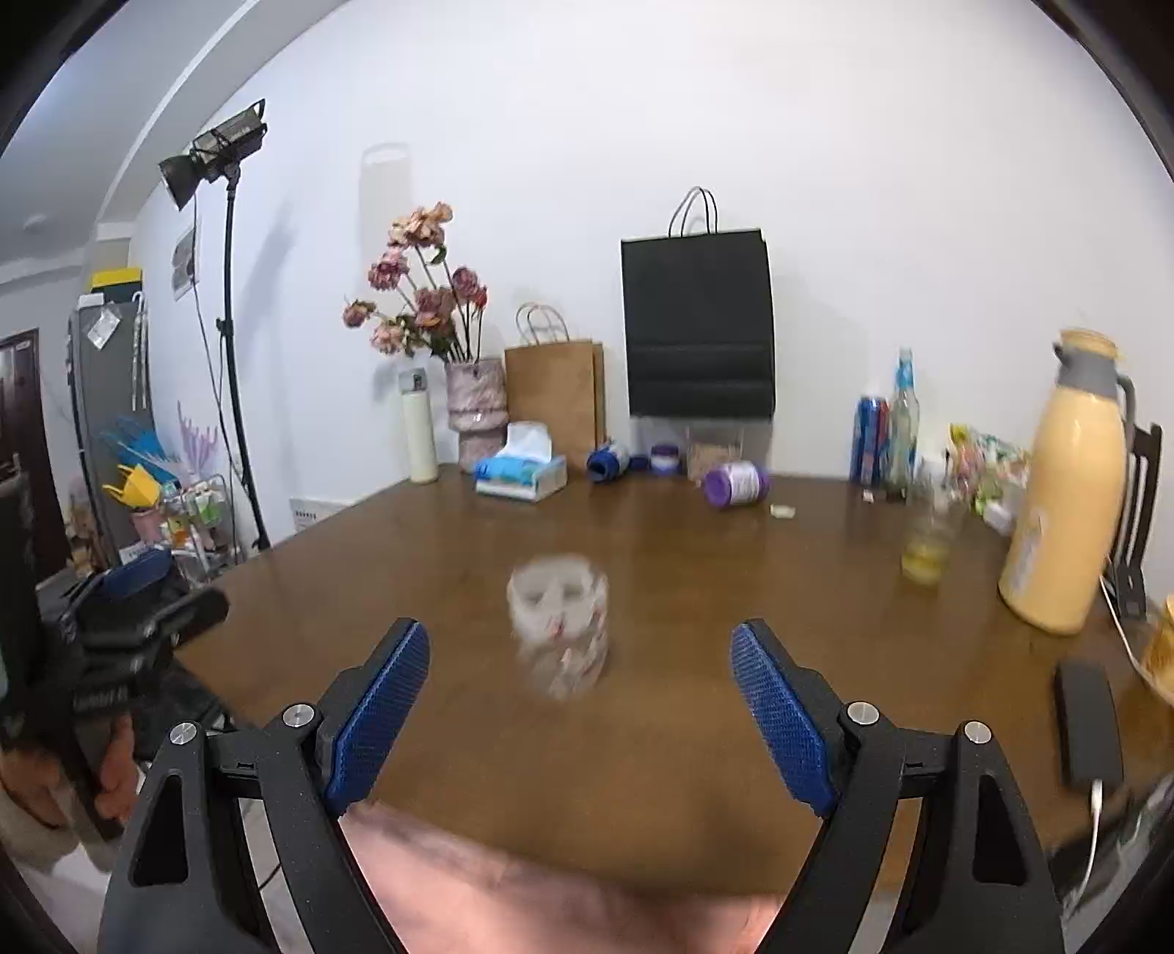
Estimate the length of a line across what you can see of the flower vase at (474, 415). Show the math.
True size ≈ 12.4 cm
Edge pixels: (448, 418), (507, 413)
Size in the image = √((507 - 448)² + (418 - 413)²) = 59 px
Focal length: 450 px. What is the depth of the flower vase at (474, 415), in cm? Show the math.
Distance = focal length · true size / size in the image = 450 · 12.4 / 59 = 94.6 cm
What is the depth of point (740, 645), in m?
0.108
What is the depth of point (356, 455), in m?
1.201
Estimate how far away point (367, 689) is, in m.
0.079
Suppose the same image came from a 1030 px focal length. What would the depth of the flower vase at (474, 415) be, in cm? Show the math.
Distance = focal length · true size / size in the image = 1030 · 12.4 / 59 = 216.5 cm
